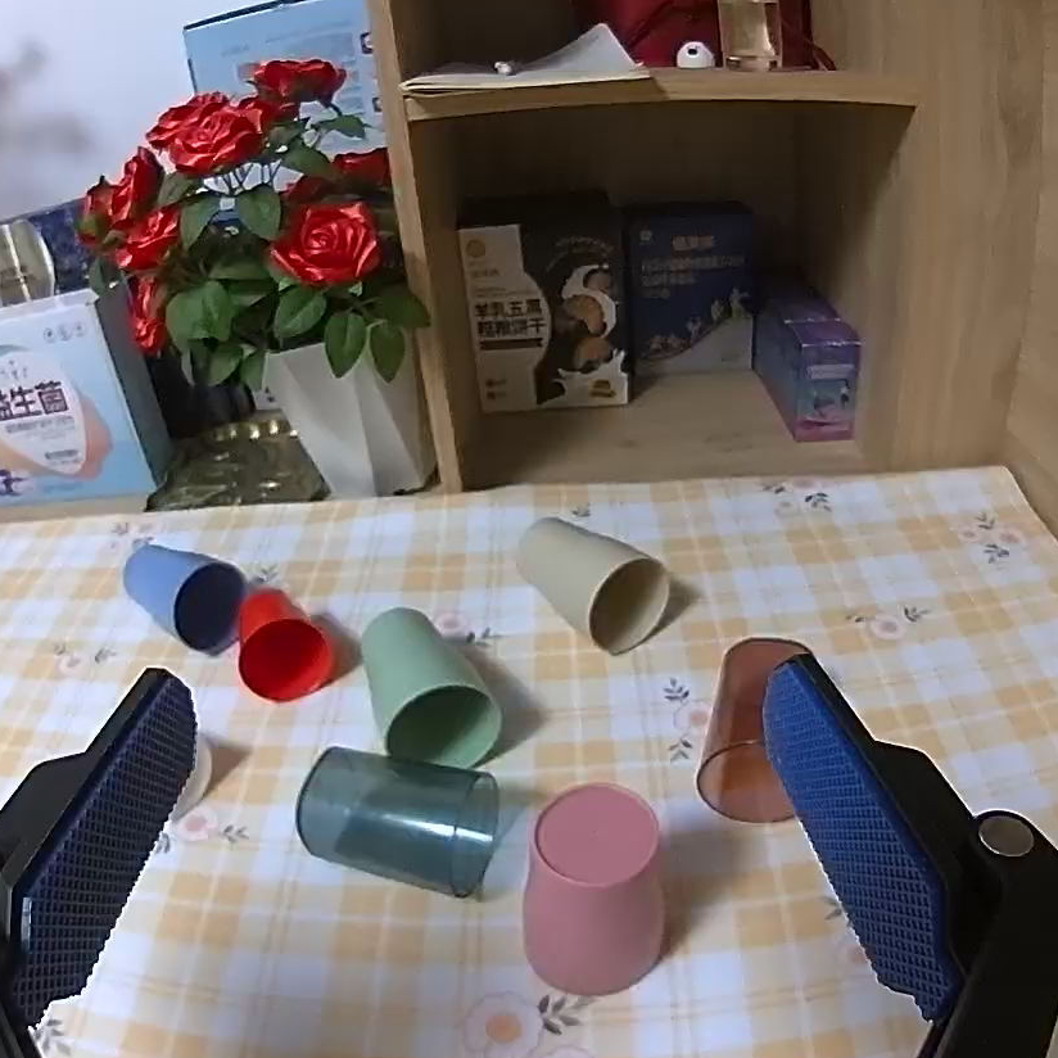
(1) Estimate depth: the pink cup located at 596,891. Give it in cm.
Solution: 28.2
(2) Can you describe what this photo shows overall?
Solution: Several cups in different colours are scattered across a cloth-covered table, most of them lying on their sides. Behind them is a wooden shelf holding a few boxes, with a pot of red flowers to its left. Two gripper fingers with blue pads reach in from the lower left and right.
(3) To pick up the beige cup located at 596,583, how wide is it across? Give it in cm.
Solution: 6.5
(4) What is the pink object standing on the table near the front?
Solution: An upside-down cup
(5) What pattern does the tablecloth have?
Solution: It has a yellow and white checked pattern with small flowers and leaves.
